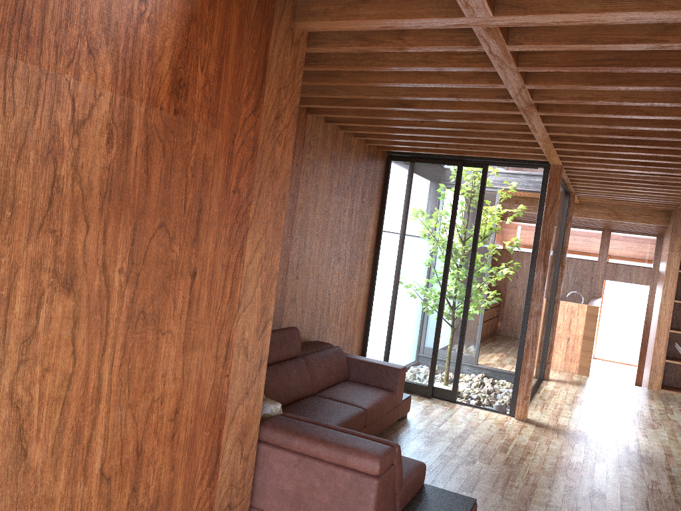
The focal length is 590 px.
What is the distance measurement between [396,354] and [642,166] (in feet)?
9.03

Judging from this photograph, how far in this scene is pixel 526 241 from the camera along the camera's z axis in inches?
417

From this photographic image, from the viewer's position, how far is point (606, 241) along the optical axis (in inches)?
394

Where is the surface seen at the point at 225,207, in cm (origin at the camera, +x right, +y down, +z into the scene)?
(-46, -19, 217)

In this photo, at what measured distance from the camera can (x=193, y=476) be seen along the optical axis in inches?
87.2

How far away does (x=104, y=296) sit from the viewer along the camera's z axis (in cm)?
170

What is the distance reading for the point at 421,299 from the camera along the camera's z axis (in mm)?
5707

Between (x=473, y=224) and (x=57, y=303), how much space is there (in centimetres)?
447

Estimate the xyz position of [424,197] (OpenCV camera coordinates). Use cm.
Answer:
(72, -59, 571)

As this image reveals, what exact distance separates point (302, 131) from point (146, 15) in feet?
8.51

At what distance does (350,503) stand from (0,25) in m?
2.09

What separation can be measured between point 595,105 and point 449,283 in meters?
2.64

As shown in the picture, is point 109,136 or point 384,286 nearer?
point 109,136

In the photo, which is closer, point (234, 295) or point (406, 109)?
point (234, 295)

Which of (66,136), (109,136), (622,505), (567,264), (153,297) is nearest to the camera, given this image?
(66,136)

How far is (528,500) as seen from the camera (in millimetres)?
3576

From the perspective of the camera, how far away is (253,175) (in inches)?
90.8

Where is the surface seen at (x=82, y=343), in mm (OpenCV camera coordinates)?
(-751, 237, 1653)

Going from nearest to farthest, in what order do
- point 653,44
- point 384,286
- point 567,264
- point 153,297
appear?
point 153,297, point 653,44, point 384,286, point 567,264

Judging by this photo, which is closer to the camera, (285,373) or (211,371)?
(211,371)

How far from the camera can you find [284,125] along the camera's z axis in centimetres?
247

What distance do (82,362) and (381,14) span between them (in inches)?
64.4

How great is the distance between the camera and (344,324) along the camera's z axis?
546cm
